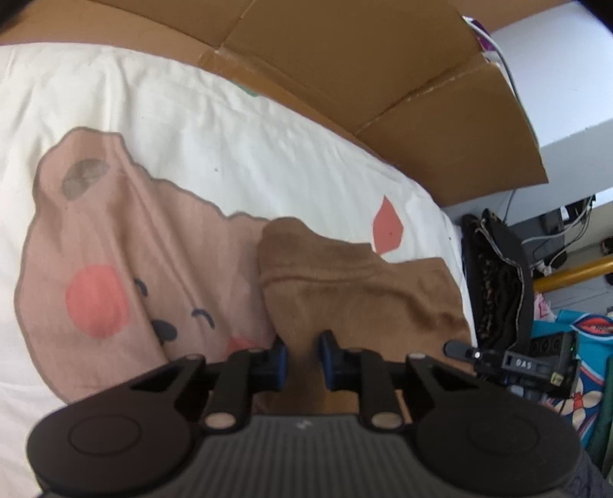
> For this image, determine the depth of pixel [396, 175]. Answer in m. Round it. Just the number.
0.35
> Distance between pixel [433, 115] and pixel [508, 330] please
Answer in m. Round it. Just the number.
0.32
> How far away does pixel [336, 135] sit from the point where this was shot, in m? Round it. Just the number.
0.31
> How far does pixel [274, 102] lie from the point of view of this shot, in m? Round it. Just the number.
0.26
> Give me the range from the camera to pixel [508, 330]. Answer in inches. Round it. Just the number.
13
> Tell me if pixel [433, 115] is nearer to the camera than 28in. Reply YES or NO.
YES
